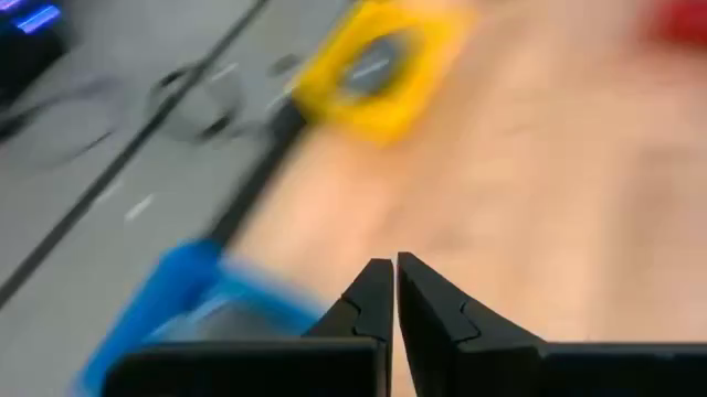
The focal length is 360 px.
From the lens, the surface at (683, 255) is about 28.2 cm away.
Seen from the camera, the blue tray near (210, 320) lies at a depth of 26.0 cm.
From the viewpoint of this photo, the surface at (33, 364) is 106.3 cm away.
The surface at (208, 107) has a depth from the camera of 140.3 cm.
Looking at the surface at (238, 307) and the surface at (388, 287), the camera sits closer to the surface at (388, 287).
Relative to the camera, the surface at (417, 274) sits at a depth of 8.8 cm.
